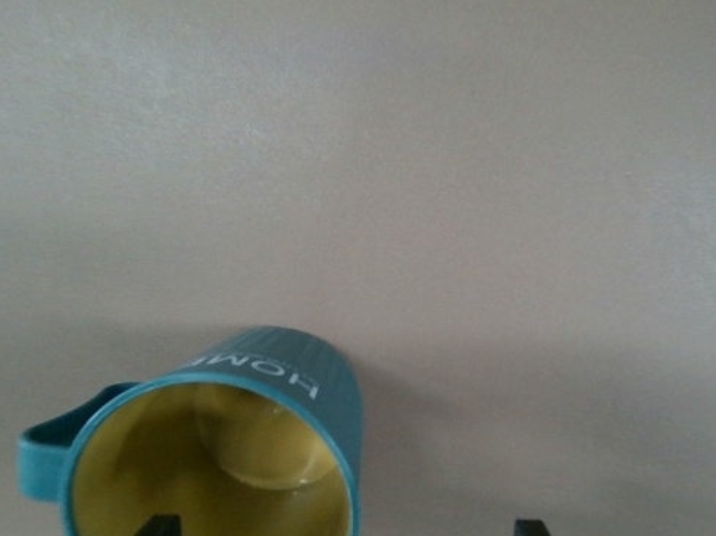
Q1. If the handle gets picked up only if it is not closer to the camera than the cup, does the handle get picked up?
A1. no

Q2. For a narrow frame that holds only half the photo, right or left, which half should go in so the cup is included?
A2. left

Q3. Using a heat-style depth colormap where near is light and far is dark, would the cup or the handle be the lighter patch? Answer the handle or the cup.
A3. the handle

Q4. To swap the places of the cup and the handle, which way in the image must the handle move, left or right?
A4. right

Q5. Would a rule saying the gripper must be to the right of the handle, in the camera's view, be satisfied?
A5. yes

